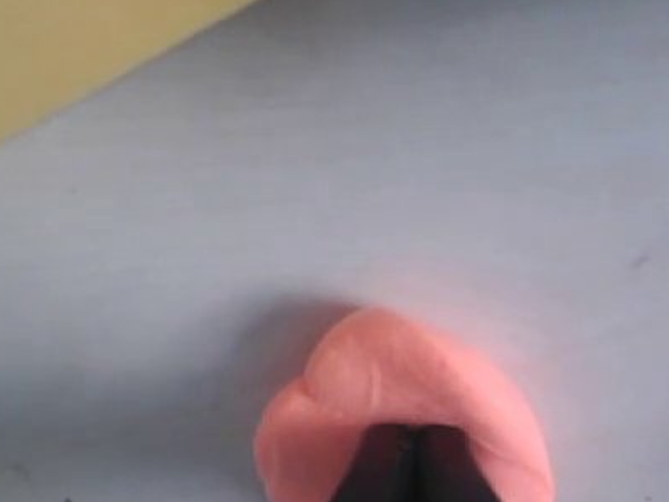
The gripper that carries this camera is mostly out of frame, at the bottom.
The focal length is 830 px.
<question>What's the planar correction from the current tool axis to the cheese wedge located at column 24, row 22? I need it in metres.</question>
<answer>0.040 metres left and 0.066 metres up</answer>
<question>How far back from the lens is the cheese wedge located at column 24, row 22? I need it in metres.</question>
<answer>0.084 metres</answer>
